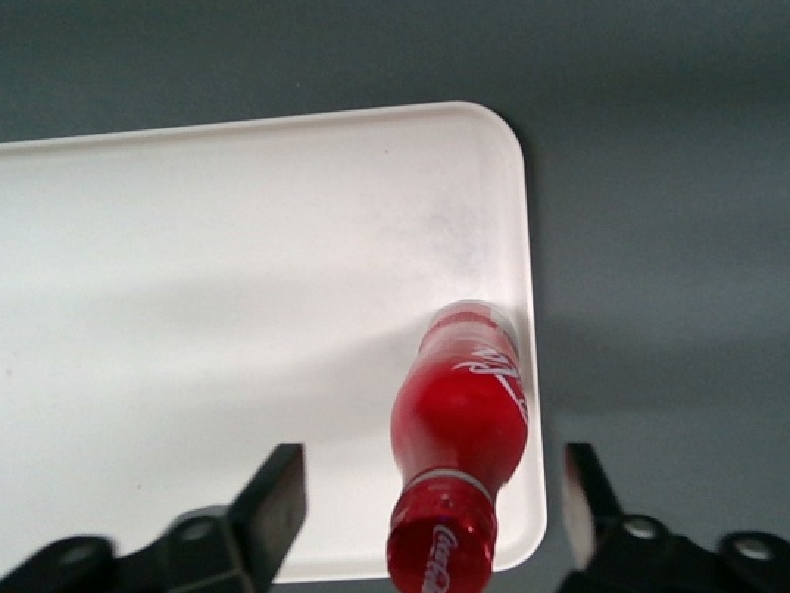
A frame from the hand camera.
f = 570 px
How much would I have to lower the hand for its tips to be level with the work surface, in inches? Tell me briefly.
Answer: The tool tip's height over the work surface is 6.4 inches.
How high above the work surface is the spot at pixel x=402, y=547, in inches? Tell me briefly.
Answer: Measured up from the work surface, the spot at pixel x=402, y=547 is at 7.1 inches.
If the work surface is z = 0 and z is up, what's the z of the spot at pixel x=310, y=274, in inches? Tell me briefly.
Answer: The spot at pixel x=310, y=274 is 0.0 inches above the work surface.
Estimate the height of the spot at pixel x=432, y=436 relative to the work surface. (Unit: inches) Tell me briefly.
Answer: The spot at pixel x=432, y=436 is 5.5 inches above the work surface.
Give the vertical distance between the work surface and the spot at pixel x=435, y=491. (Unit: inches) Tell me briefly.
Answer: The spot at pixel x=435, y=491 is 6.8 inches above the work surface.
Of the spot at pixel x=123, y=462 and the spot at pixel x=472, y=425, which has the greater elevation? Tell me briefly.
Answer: The one that's higher is the spot at pixel x=472, y=425.
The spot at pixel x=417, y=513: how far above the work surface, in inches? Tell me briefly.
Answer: Relative to the work surface, the height of the spot at pixel x=417, y=513 is 7.0 inches.
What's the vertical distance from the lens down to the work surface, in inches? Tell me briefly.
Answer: The camera is 12.1 inches above the work surface.
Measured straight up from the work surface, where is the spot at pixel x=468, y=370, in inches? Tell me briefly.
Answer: Relative to the work surface, the height of the spot at pixel x=468, y=370 is 4.4 inches.
